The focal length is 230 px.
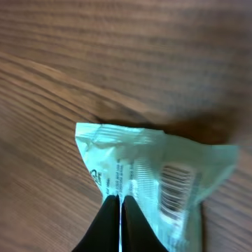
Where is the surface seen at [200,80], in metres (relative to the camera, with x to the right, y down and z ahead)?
(0.038, -0.024, 0.117)

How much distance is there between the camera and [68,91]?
0.499ft

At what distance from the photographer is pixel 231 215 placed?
12.8 cm

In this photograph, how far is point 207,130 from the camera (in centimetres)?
12.2

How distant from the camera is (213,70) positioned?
114mm

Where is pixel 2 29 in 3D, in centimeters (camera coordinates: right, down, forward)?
(-9.0, -7.0, 16.2)

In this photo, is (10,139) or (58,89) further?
(10,139)

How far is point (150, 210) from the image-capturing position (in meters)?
0.132

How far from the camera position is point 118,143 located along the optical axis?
0.444 ft

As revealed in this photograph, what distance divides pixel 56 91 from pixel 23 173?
8.4cm

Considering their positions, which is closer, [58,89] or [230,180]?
[230,180]

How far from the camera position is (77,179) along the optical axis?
168mm

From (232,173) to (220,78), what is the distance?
0.166ft

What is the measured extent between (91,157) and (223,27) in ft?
0.325

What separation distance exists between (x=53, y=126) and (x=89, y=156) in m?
0.043

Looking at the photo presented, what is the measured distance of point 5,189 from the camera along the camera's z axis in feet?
0.681

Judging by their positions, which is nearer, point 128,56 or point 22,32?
point 128,56

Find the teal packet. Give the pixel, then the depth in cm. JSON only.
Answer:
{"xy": [157, 174], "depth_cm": 12.6}
